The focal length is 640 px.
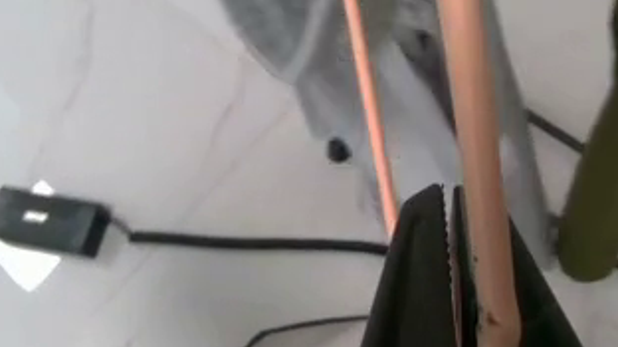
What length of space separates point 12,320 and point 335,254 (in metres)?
0.599

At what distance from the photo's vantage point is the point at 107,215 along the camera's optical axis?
1.247m

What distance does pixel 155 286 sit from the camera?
3.882ft

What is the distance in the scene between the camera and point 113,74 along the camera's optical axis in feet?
4.552

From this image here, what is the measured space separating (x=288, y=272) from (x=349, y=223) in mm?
141

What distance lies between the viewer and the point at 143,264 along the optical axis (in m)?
1.205

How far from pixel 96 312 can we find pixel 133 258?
114mm

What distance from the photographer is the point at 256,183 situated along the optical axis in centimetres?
122.9

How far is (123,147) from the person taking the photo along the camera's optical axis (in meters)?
1.313

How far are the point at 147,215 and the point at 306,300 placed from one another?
349mm

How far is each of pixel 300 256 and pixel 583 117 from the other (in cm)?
58.5

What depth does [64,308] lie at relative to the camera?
3.946 ft

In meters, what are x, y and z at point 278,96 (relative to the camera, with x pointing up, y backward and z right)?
(0.148, -1.288, -0.055)

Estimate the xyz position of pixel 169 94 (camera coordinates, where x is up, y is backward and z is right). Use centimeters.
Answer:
(15.5, -134.5, -27.2)

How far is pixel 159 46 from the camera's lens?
1.397 meters

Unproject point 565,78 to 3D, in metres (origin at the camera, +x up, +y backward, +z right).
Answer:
(0.184, -1.196, 0.494)

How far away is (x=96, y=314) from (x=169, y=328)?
0.463ft

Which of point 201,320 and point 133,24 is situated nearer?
point 201,320

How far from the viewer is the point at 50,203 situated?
1245mm
